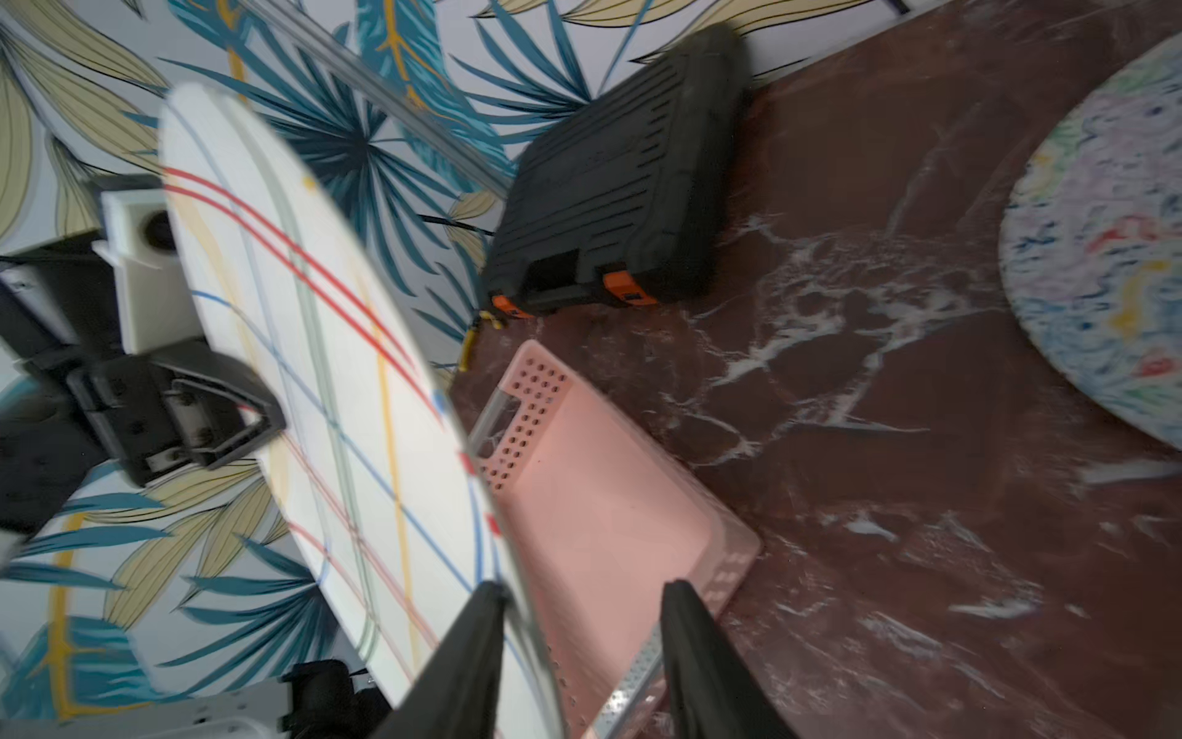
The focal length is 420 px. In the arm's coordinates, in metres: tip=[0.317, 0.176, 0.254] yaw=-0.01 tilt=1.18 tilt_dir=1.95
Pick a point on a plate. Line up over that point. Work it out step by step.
Plate: at (379, 491)
Where the gripper would land: (863, 630)
Error right in the picture: about -0.069 m
Error up in the picture: about 0.030 m
Picture right, in the arm's axes = (cos(yaw), sin(yaw)) = (cos(-0.01), sin(-0.01)) = (1.000, -0.010)
Picture up, in the arm's axes = (-sin(yaw), cos(yaw)) = (0.010, 1.000)
Move = error right * picture right + error up * picture up = -0.069 * (1.000, -0.010) + 0.030 * (0.010, 1.000) = (-0.069, 0.031) m
Goal = tip + move = (0.317, 0.176) + (-0.069, 0.031) = (0.248, 0.207) m
Distance to move = sqrt((-0.069)^2 + 0.031^2) = 0.076 m
Lined up before moving (within 0.02 m)? 0.076 >= 0.02, so no
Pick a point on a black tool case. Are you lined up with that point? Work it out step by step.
Black tool case: at (613, 209)
Where the gripper would land: (863, 630)
Error right in the picture: about -0.104 m
Error up in the picture: about 0.355 m
Picture right, in the arm's axes = (cos(yaw), sin(yaw)) = (cos(-0.01), sin(-0.01)) = (1.000, -0.010)
Picture up, in the arm's axes = (-sin(yaw), cos(yaw)) = (0.010, 1.000)
Move = error right * picture right + error up * picture up = -0.104 * (1.000, -0.010) + 0.355 * (0.010, 1.000) = (-0.100, 0.356) m
Goal = tip + move = (0.317, 0.176) + (-0.100, 0.356) = (0.217, 0.532) m
Distance to move = sqrt((-0.100)^2 + 0.356^2) = 0.370 m
Lined up (within 0.02 m)? 0.370 >= 0.02, so no
